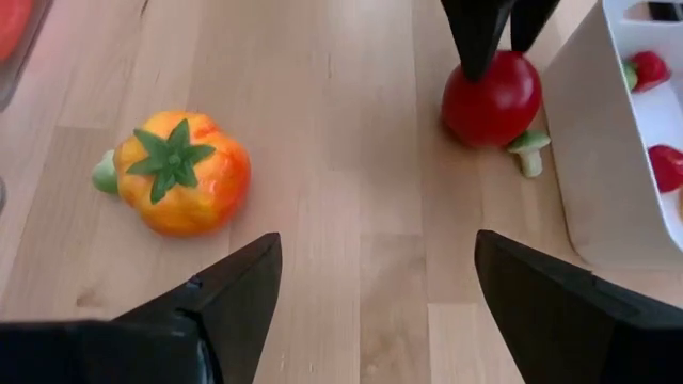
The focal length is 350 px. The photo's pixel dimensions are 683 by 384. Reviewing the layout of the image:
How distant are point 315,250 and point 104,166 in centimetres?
15.2

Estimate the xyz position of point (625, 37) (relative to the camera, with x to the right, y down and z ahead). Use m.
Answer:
(0.233, -0.127, 0.283)

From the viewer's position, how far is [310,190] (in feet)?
0.867

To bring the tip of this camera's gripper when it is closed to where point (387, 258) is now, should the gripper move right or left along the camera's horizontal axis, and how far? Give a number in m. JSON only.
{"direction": "right", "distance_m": 0.023}

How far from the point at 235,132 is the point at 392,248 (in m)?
0.150

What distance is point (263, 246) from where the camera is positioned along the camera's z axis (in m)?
0.096

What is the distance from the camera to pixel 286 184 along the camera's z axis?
0.867ft

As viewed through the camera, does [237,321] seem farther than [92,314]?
No

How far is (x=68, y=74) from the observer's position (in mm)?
280

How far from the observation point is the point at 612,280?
0.261 m

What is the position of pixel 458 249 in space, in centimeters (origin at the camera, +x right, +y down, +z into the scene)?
(8.7, 4.1, 25.9)

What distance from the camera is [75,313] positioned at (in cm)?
22.6

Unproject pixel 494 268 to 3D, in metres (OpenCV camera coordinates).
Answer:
(0.042, 0.020, 0.094)

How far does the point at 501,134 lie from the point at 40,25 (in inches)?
15.08

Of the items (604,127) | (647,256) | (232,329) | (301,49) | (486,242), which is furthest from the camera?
(301,49)

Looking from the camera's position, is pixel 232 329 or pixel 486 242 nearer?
pixel 232 329

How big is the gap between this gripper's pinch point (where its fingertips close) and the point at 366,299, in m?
0.145

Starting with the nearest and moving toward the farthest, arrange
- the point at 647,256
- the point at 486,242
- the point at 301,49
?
the point at 486,242, the point at 647,256, the point at 301,49

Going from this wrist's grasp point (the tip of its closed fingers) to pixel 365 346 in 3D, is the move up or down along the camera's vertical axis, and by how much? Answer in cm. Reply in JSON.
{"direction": "down", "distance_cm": 8.4}

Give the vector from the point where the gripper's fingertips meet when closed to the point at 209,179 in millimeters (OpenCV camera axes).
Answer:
(-86, -26, 92)

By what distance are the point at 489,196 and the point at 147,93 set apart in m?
0.284

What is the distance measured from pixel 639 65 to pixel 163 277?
1.353 feet

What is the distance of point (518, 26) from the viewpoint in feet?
0.808

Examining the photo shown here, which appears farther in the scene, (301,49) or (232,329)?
(301,49)

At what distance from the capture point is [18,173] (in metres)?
0.252

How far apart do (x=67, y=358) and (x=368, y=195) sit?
234mm

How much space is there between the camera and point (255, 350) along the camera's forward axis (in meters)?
0.089
